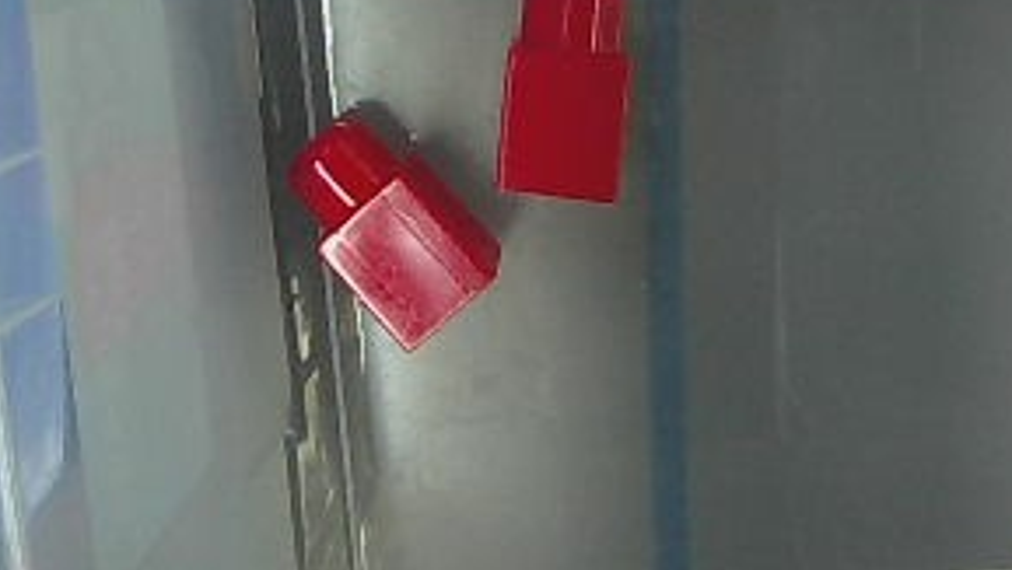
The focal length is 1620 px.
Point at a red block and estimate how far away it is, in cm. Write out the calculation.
Position in the image: (565, 113)
Opposite edges: (505, 76), (627, 90)
Size in pixels = sqrt((627 - 505)**2 + (90 - 76)**2) = 123 px
Actual size ~ 3.0 cm
Distance = focal length * actual size / size in pixels = 1620 * 3.0 / 123 = 39.5 cm
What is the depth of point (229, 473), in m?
0.40
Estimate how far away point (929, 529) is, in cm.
45.3
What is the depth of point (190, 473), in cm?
37.2
